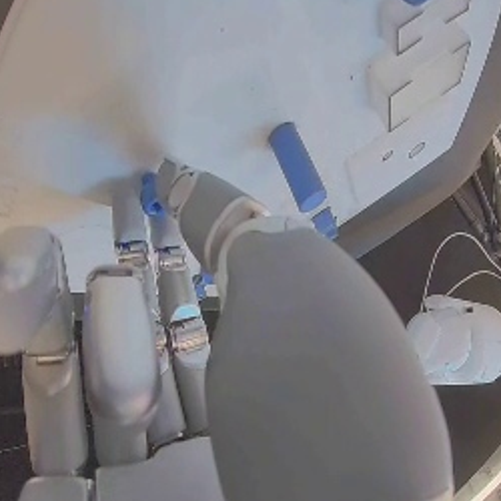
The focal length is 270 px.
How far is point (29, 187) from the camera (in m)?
0.12
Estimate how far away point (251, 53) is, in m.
0.11
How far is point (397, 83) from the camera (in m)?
0.13
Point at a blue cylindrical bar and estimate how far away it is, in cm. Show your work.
Position in the image: (289, 149)
Edge pixels: (278, 127), (316, 207)
Size in the image = √((316 − 278)² + (207 − 127)²) = 89 px
True size ≈ 4.4 cm
Distance = focal length × true size ÷ size in the image = 270 × 4.4 ÷ 89 = 13.3 cm
